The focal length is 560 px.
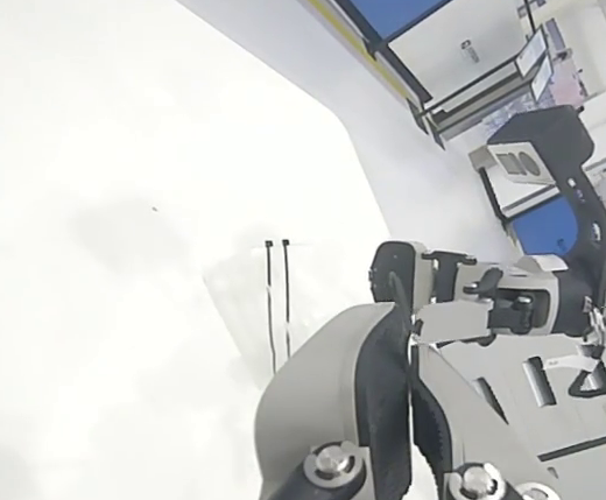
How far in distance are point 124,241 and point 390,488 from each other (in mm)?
279

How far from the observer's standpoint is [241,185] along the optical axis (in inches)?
19.03

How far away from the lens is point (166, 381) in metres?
0.32

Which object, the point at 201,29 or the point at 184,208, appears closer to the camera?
the point at 184,208

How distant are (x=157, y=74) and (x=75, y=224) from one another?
182 millimetres

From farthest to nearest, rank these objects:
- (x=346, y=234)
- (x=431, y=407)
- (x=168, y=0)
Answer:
(x=346, y=234) > (x=168, y=0) > (x=431, y=407)

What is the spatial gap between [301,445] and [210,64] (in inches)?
19.07

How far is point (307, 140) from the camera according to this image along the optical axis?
63.7cm

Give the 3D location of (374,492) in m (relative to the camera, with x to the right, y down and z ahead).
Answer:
(0.013, 0.045, 0.091)

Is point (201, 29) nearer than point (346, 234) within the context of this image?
Yes

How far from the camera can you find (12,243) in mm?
290

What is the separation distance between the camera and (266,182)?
0.52 m

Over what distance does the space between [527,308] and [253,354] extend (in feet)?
0.66

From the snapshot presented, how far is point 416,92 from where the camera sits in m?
3.55

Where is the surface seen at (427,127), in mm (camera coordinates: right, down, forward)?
(852, -813, 3635)

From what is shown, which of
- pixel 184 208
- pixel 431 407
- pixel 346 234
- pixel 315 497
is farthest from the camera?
pixel 346 234

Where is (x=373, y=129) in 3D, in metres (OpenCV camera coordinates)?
(0.370, -0.588, 2.754)

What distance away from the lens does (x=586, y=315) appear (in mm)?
322

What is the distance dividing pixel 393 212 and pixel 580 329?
86.40 inches

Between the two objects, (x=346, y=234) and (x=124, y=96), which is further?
(x=346, y=234)

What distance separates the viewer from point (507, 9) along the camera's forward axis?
3086 millimetres

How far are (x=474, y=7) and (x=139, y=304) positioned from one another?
10.542 ft

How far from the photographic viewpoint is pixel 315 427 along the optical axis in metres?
0.10
